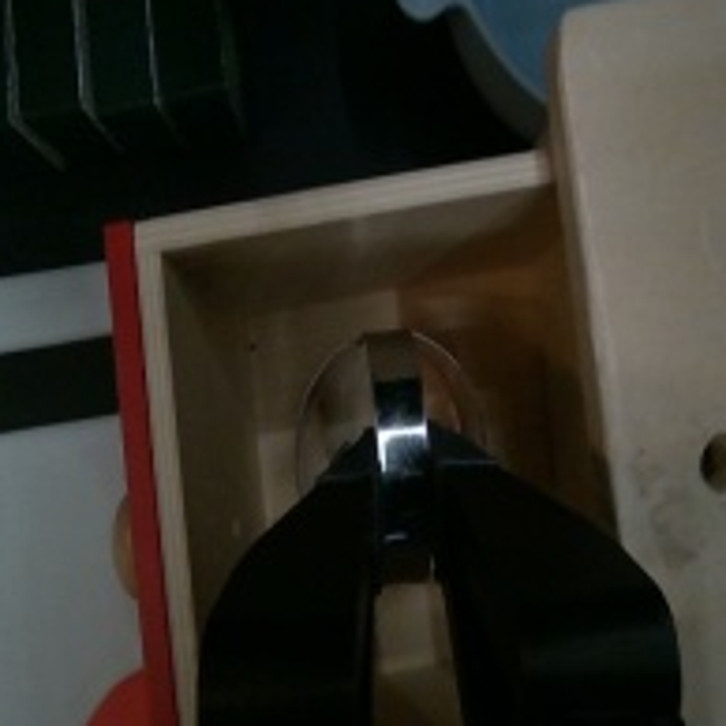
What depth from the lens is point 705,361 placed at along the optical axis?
4.59 inches

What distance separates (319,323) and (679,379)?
13.0 cm

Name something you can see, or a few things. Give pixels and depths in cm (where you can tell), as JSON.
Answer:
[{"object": "wooden box", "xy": [697, 319], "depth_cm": 11.7}, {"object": "cutter", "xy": [402, 376]}]

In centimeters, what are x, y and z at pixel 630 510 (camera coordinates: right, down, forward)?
(5.3, 2.2, 11.4)

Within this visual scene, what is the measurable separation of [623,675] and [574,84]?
89mm

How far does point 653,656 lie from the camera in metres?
0.070

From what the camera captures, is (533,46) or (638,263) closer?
(638,263)

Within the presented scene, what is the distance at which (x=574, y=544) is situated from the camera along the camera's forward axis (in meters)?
0.083

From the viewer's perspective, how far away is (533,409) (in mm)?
214

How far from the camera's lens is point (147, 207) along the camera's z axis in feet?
0.760

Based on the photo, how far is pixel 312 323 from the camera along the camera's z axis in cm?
21.8

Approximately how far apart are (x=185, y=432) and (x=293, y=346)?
0.267ft

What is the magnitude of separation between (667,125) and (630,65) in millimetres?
12

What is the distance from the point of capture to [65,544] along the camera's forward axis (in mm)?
221

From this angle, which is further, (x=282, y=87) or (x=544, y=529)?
(x=282, y=87)

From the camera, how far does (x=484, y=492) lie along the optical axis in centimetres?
10.1

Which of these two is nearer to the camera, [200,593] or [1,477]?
[200,593]

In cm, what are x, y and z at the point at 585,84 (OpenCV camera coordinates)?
(4.6, -4.3, 12.1)
